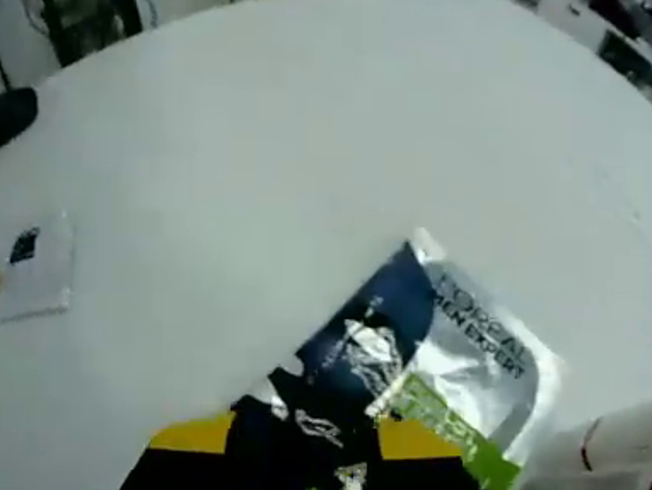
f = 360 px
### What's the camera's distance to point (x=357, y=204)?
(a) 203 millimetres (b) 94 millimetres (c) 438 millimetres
(a)

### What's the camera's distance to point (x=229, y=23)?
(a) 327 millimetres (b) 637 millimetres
(a)

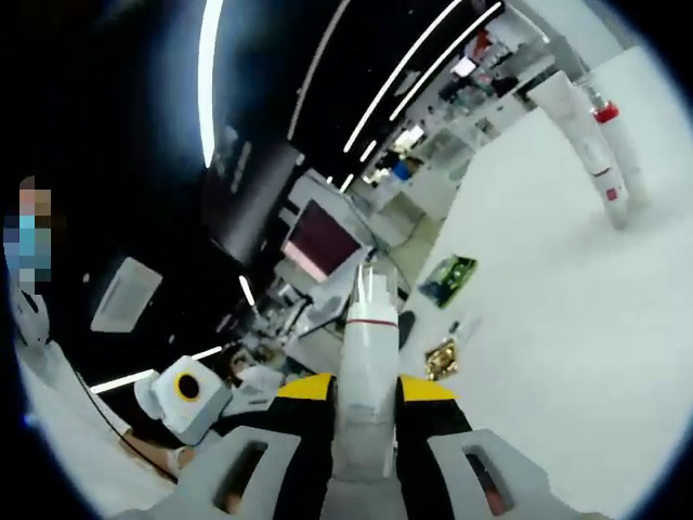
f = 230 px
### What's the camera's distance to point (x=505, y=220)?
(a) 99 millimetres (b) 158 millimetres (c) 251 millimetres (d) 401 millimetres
(d)

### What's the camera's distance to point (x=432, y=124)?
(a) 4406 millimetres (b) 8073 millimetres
(a)

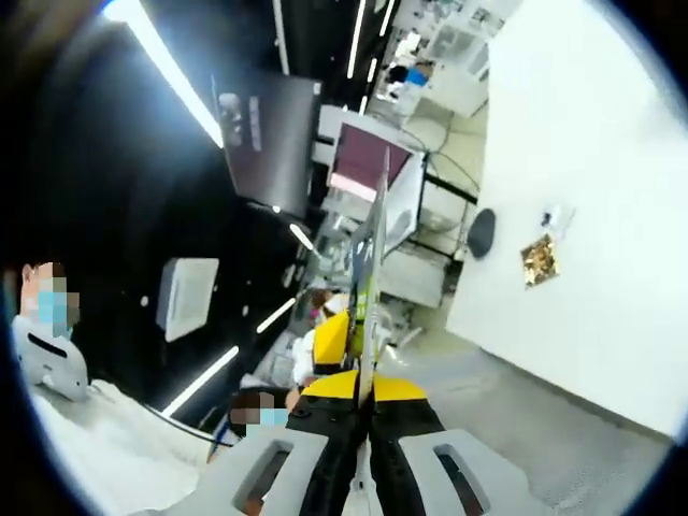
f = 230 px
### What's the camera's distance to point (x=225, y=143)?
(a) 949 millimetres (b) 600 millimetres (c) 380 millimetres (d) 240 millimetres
(b)

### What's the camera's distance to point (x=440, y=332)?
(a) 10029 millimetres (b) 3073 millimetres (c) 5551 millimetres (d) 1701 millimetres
(d)

